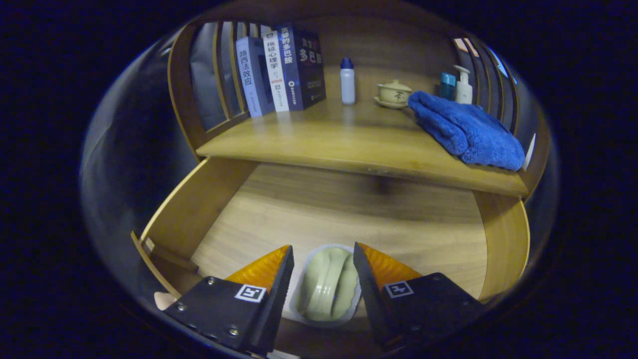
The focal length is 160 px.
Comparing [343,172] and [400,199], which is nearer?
[400,199]

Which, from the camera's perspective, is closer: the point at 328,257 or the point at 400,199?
the point at 328,257

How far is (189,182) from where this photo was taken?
18.0 centimetres

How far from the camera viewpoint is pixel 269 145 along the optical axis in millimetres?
180

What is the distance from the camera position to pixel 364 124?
0.700 ft

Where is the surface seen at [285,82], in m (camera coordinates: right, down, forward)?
(-0.072, -0.233, 0.250)

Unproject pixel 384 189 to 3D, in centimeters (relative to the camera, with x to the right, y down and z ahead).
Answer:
(10.6, 0.8, 26.6)

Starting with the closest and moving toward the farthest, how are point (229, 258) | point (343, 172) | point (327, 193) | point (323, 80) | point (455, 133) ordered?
point (455, 133), point (229, 258), point (327, 193), point (343, 172), point (323, 80)

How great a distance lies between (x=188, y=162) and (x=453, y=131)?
2.197ft

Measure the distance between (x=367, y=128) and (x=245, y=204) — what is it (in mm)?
242

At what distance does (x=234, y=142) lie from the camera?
0.669 ft

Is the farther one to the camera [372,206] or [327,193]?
[327,193]

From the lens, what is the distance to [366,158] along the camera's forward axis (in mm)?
143

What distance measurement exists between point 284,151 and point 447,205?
0.277 metres

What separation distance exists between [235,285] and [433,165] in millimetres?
188

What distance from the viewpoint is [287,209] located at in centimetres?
25.4

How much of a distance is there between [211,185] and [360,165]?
9.26 inches

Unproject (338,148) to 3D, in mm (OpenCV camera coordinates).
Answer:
(16, -44, 161)

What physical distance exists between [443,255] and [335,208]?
0.187 m

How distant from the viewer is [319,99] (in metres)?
0.350

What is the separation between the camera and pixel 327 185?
0.288 m

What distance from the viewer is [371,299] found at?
2.73 inches

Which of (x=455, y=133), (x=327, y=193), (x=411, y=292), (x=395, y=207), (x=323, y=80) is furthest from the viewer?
(x=323, y=80)
